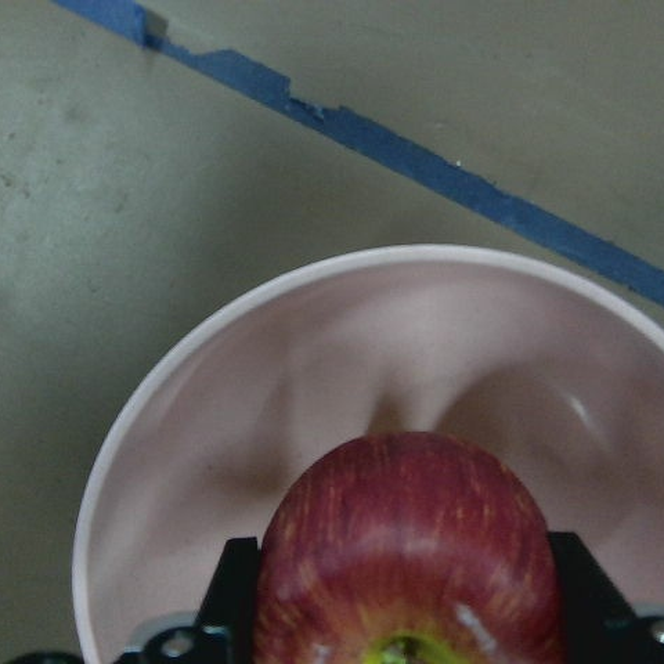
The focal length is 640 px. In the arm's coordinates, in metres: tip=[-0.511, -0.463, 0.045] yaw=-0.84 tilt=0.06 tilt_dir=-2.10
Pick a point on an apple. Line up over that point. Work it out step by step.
Apple: pixel (406, 554)
Spot straight below the gripper: (399, 563)
Offset right in the picture ≈ -0.002 m
Offset up in the picture ≈ 0.020 m
Picture right, in the arm's axes = (cos(yaw), sin(yaw)) = (cos(-0.84), sin(-0.84)) = (0.667, -0.745)
Picture up, in the arm's axes = (-sin(yaw), cos(yaw)) = (0.745, 0.667)
Move = offset right × picture right + offset up × picture up = -0.002 × (0.667, -0.745) + 0.020 × (0.745, 0.667) = (0.014, 0.015) m
Goal = tip + move = (-0.511, -0.463) + (0.014, 0.015) = (-0.497, -0.448) m
Distance to move = √(0.014² + 0.015²) = 0.021 m
Lined up already (within 0.02 m)? 0.021 ≥ 0.02, so no
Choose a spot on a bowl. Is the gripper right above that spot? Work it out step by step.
Bowl: pixel (494, 349)
Spot straight below the gripper: (399, 563)
Offset right in the picture ≈ 0.033 m
Offset up in the picture ≈ 0.046 m
Picture right, in the arm's axes = (cos(yaw), sin(yaw)) = (cos(-0.84), sin(-0.84)) = (0.667, -0.745)
Picture up, in the arm's axes = (-sin(yaw), cos(yaw)) = (0.745, 0.667)
Move = offset right × picture right + offset up × picture up = 0.033 × (0.667, -0.745) + 0.046 × (0.745, 0.667) = (0.056, 0.006) m
Goal = tip + move = (-0.511, -0.463) + (0.056, 0.006) = (-0.455, -0.457) m
Distance to move = √(0.056² + 0.006²) = 0.056 m
Lined up (within 0.02 m)? 0.056 ≥ 0.02, so no
